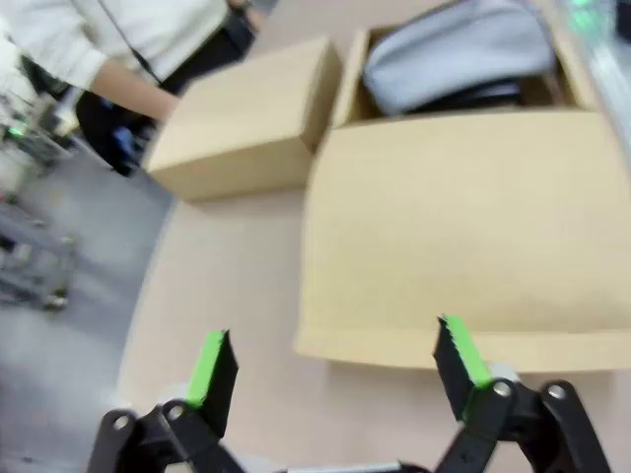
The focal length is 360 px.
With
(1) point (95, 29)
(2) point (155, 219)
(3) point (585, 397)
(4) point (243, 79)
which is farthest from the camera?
(2) point (155, 219)

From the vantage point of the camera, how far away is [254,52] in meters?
0.665

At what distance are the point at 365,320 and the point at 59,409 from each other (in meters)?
2.659

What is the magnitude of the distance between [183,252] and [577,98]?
0.489 m

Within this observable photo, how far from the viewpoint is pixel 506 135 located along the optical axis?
243 mm

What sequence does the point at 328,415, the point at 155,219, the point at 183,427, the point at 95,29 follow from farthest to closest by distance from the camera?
the point at 155,219 > the point at 95,29 > the point at 328,415 > the point at 183,427

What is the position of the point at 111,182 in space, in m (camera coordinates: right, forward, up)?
(-1.755, 2.717, 0.509)

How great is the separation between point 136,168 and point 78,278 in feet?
3.202

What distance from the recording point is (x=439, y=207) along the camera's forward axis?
0.241m

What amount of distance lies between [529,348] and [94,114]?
8.221 feet

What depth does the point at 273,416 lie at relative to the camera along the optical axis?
30.8 cm

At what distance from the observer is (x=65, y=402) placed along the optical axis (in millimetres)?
1829

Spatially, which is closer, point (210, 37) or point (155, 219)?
point (210, 37)

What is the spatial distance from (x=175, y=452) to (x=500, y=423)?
9.2cm

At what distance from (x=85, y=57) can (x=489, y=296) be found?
73.9 centimetres

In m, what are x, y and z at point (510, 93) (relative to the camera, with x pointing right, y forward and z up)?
(0.199, 0.306, 0.152)

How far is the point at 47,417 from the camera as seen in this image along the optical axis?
1840 millimetres

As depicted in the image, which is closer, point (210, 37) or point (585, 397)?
point (585, 397)

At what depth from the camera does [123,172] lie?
6.952 feet

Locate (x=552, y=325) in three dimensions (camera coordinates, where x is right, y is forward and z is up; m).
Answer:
(0.137, 0.171, -0.049)

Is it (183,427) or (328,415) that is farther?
(328,415)

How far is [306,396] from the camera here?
0.306 meters

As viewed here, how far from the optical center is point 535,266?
0.628 feet
